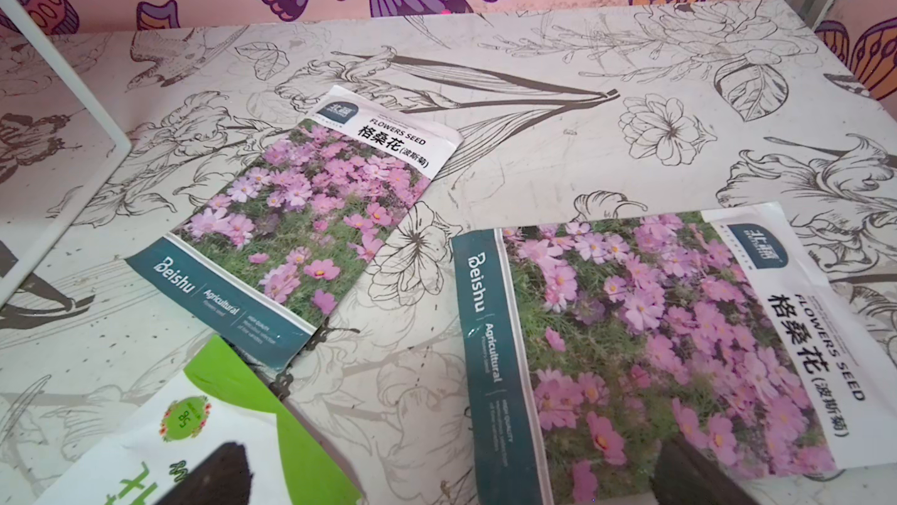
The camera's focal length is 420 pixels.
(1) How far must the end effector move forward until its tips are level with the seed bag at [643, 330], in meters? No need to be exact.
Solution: About 0.09 m.
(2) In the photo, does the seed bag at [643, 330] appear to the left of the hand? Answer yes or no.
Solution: no
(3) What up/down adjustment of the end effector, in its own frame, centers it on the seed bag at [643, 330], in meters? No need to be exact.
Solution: 0.03 m down.
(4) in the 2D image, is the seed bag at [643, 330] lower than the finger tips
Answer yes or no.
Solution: No.
